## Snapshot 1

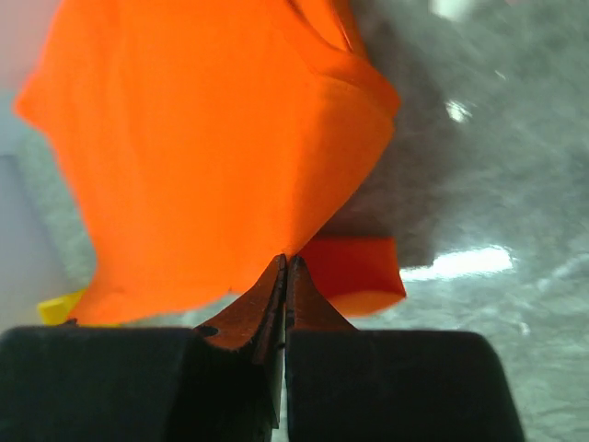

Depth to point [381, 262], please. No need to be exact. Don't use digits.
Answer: twenty-three centimetres
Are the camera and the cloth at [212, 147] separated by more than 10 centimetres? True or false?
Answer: true
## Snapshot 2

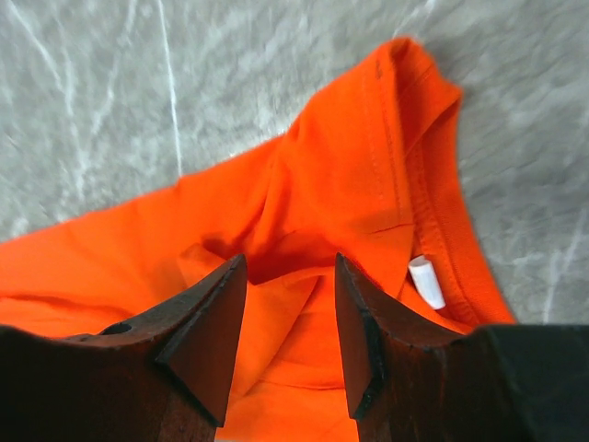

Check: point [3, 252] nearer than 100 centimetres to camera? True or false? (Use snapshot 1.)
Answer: true
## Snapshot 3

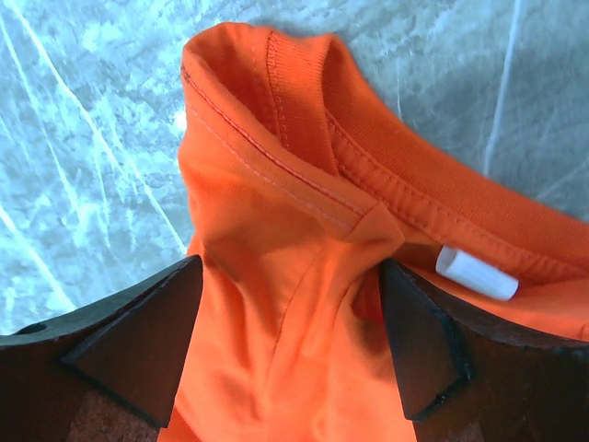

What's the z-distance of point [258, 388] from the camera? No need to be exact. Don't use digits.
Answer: eighteen centimetres
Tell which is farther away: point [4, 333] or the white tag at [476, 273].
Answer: point [4, 333]
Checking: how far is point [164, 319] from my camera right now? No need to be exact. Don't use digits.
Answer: eleven centimetres
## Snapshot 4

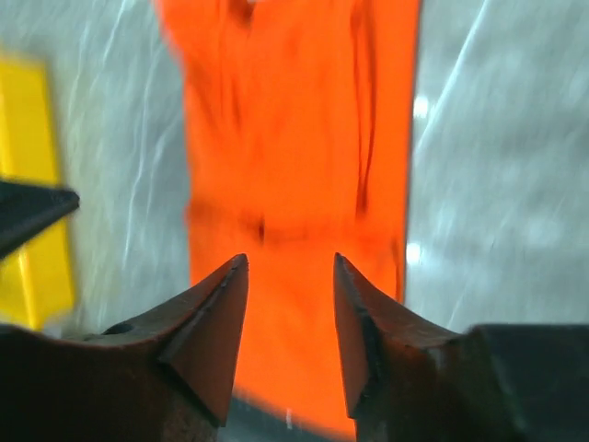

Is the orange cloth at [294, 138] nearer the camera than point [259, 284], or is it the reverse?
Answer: the orange cloth at [294, 138]
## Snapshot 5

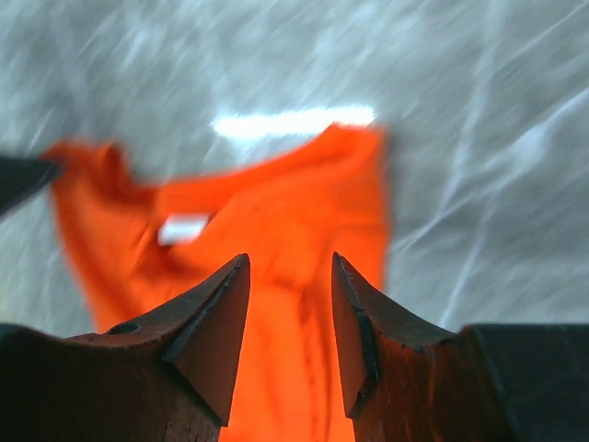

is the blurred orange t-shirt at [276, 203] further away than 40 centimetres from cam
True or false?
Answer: false
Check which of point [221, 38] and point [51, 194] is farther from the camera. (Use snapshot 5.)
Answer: point [51, 194]
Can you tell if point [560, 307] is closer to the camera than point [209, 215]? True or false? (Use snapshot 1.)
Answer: true
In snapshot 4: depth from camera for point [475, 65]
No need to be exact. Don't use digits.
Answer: twenty-three centimetres
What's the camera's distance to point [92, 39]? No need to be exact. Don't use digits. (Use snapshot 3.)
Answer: fifteen centimetres
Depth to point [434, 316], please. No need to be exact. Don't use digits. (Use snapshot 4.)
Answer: twenty-seven centimetres
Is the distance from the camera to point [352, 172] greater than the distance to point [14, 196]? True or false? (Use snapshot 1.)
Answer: false
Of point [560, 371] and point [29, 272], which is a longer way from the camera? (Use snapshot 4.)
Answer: point [29, 272]
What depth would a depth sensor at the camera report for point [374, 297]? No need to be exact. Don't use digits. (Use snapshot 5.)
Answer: ten centimetres
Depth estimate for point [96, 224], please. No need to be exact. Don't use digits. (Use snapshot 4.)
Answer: forty-seven centimetres
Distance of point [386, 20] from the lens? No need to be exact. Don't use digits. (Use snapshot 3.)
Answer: twelve centimetres
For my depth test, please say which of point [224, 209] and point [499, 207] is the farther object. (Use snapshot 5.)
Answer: point [224, 209]
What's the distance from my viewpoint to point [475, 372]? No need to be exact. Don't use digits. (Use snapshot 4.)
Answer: three centimetres
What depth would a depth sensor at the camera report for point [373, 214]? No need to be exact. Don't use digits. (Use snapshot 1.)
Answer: twenty-six centimetres
